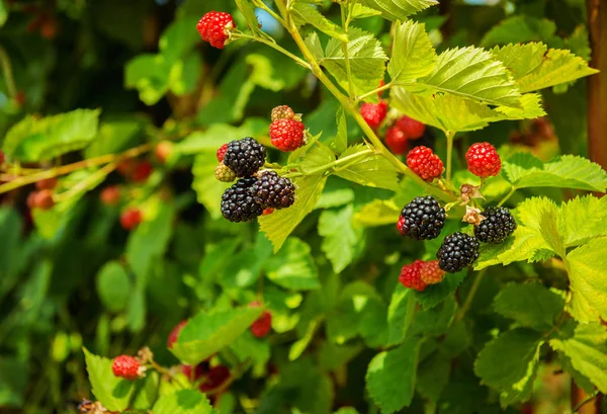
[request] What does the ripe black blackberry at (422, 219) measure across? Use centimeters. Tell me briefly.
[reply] About 1.9 centimeters across.
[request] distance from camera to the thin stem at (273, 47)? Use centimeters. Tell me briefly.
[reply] Depth: 47.1 centimeters.
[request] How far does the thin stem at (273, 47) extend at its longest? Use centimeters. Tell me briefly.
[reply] 4.0 centimeters, roughly.
